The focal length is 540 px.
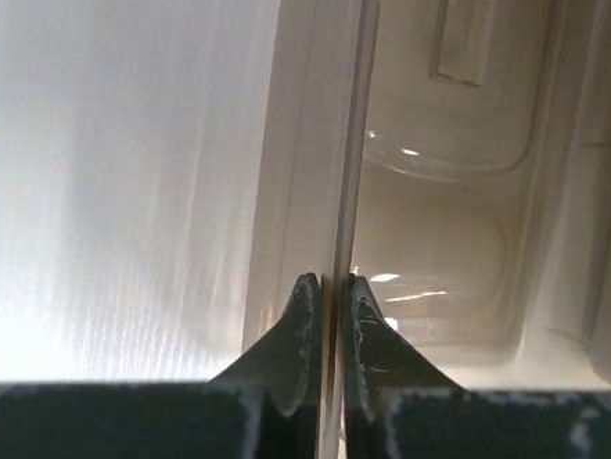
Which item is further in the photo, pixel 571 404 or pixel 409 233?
pixel 409 233

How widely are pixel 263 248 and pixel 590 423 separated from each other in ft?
0.717

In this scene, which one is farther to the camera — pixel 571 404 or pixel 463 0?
pixel 463 0

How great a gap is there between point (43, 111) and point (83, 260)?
0.198 feet

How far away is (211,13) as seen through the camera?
0.749 feet

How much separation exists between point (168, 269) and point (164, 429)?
21.2cm

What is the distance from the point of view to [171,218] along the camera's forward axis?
0.235 meters

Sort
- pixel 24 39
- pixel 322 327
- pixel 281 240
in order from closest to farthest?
1. pixel 322 327
2. pixel 24 39
3. pixel 281 240

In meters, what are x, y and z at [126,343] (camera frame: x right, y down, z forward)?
(-0.077, 0.049, 0.236)

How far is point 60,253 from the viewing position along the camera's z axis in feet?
0.727

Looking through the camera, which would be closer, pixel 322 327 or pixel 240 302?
pixel 322 327

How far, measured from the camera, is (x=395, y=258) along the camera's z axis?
0.842 feet

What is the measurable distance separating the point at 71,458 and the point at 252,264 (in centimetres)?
21.4

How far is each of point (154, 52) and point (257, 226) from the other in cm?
8.5

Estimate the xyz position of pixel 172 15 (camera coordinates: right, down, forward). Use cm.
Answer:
(-5.5, -8.8, 22.4)

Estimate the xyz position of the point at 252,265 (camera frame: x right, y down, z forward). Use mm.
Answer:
(-24, 16, 245)

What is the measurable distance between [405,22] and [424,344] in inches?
6.15

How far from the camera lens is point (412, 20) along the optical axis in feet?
0.811

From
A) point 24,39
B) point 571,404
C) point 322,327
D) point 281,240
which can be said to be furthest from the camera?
point 281,240

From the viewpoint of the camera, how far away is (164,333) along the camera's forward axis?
24.1 centimetres

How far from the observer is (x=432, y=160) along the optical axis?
257mm

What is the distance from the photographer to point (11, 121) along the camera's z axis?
0.689 ft

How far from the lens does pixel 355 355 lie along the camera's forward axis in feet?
0.292
